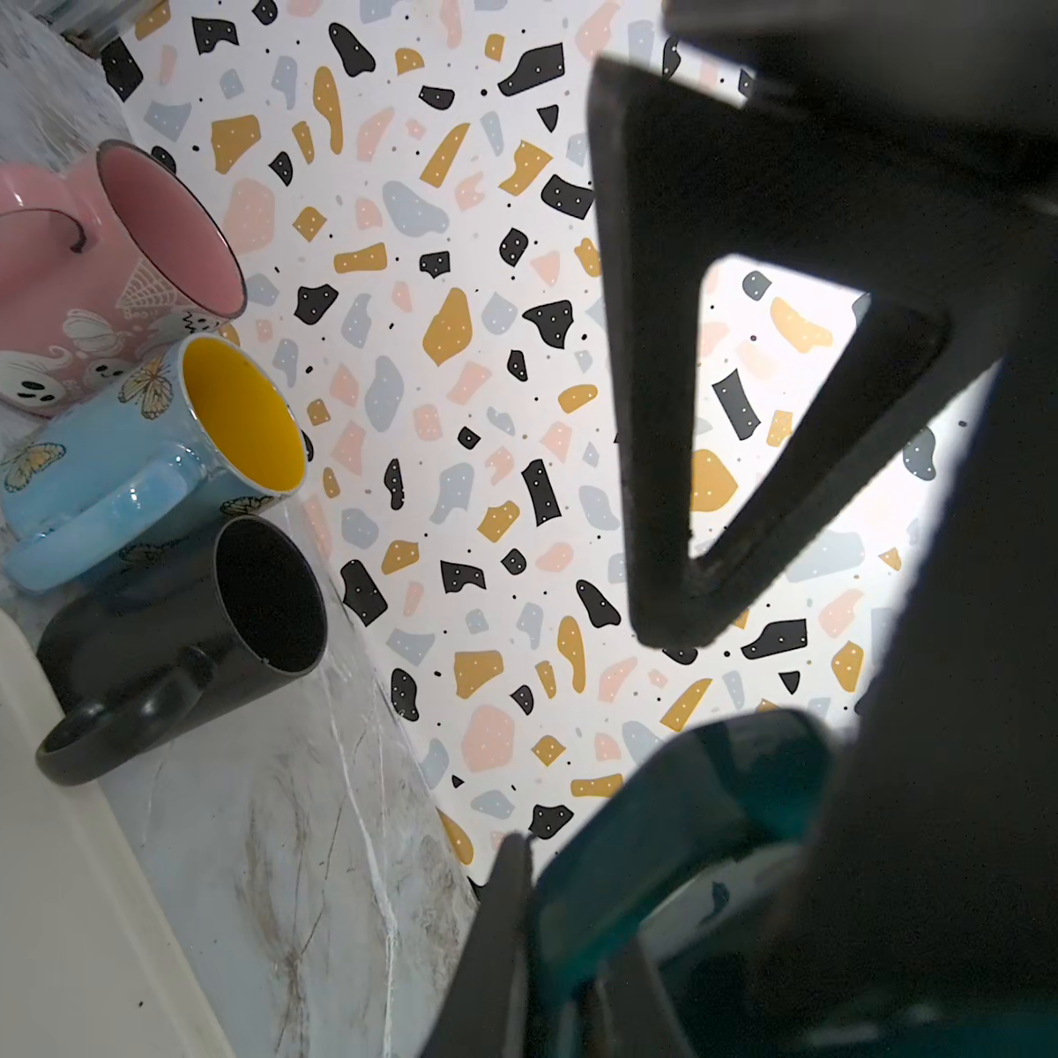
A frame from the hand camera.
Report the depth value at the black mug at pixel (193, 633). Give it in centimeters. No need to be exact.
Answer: The black mug at pixel (193, 633) lies at roughly 25 centimeters from the camera.
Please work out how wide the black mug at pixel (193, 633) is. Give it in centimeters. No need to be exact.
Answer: The real-world width of the black mug at pixel (193, 633) is close to 7 centimeters.
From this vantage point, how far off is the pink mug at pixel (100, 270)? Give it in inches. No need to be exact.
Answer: The distance from the camera to the pink mug at pixel (100, 270) is 11 inches.
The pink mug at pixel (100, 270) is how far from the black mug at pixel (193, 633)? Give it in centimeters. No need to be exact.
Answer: The black mug at pixel (193, 633) and the pink mug at pixel (100, 270) sit about 16 centimeters from each other.
